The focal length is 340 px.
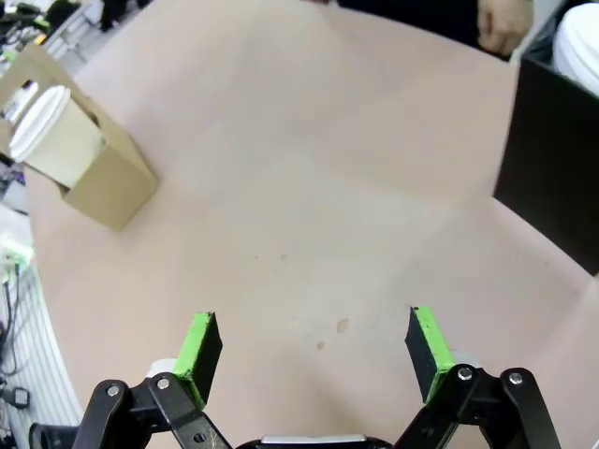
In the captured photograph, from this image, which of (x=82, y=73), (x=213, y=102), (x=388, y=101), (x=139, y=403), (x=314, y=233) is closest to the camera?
(x=139, y=403)

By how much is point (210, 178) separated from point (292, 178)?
0.10 m

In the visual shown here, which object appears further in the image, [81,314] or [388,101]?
[81,314]

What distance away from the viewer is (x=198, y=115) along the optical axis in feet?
1.37

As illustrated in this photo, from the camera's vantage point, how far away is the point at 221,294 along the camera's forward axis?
297 millimetres

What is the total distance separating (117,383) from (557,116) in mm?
222

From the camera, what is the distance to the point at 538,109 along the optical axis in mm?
141

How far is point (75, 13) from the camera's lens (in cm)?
136.2

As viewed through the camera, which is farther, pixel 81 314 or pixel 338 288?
pixel 81 314

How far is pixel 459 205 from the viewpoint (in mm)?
253

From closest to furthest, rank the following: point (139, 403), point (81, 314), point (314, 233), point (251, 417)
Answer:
point (139, 403)
point (251, 417)
point (314, 233)
point (81, 314)

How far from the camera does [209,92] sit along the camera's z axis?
432mm

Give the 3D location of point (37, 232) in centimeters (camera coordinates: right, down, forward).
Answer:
(-46.5, 0.1, 48.1)

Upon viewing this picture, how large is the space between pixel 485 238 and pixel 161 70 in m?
0.56

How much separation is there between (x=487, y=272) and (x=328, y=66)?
0.943 feet

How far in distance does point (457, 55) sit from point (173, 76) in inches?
16.69

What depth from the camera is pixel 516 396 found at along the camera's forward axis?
0.07m

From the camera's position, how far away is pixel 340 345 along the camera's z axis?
0.798ft

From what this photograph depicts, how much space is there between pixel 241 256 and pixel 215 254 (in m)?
0.03

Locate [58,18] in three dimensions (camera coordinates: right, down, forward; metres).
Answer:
(-1.428, -1.268, 1.352)

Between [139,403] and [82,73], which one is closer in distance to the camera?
[139,403]

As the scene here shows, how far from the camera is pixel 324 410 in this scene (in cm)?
22.7

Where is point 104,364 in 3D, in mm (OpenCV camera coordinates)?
(-215, 146, 314)
